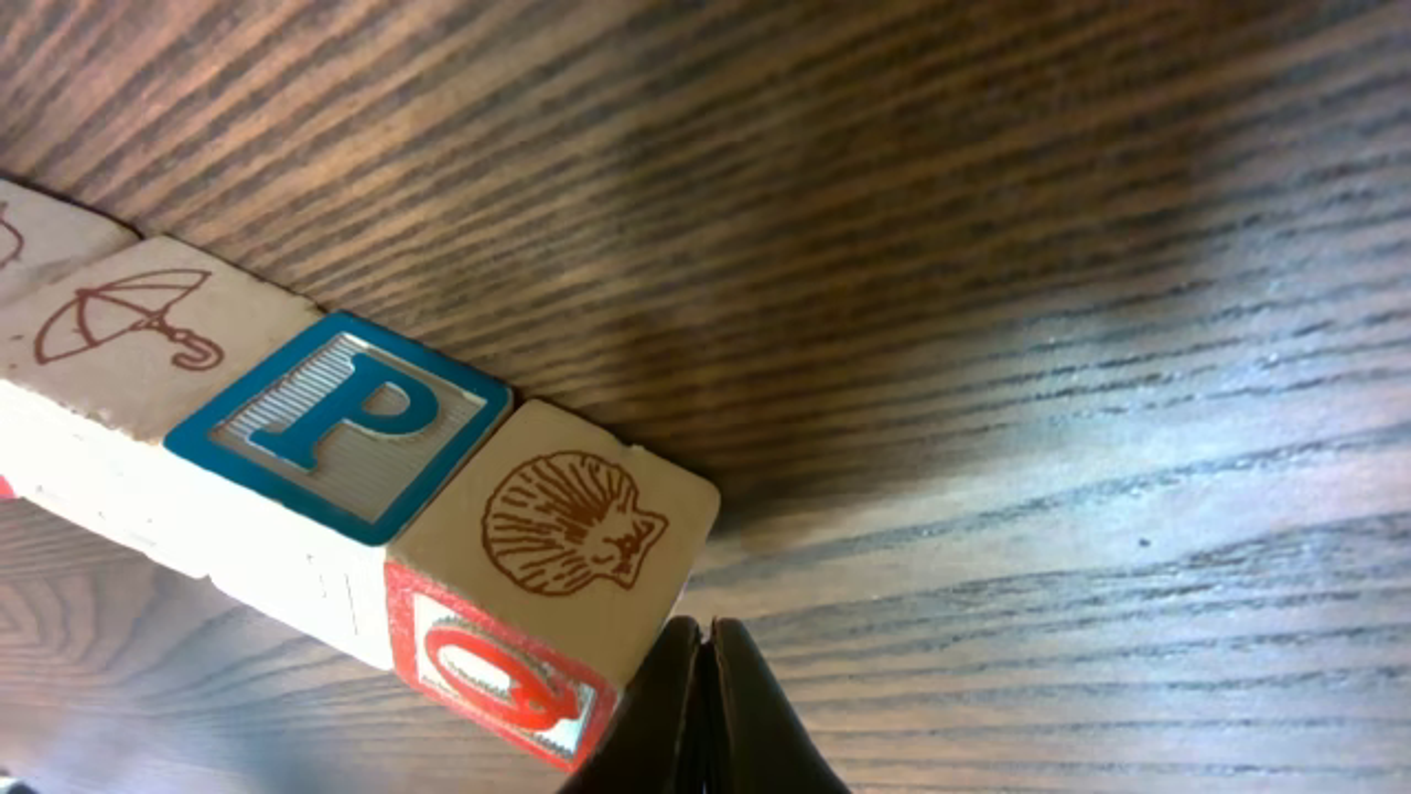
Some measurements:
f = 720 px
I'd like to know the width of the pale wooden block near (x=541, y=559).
0.031 meters
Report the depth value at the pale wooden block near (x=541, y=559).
0.083 meters
